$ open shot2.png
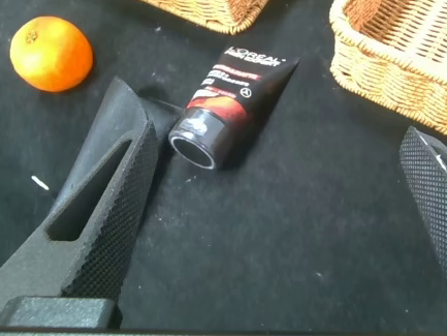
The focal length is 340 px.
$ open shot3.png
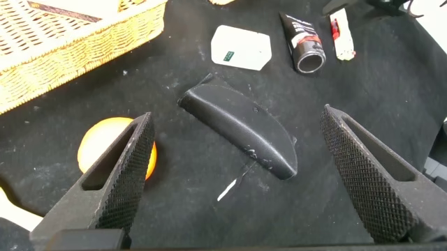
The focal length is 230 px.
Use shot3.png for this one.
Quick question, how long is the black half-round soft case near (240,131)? About 165 millimetres.
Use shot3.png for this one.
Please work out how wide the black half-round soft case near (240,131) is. About 62 millimetres.
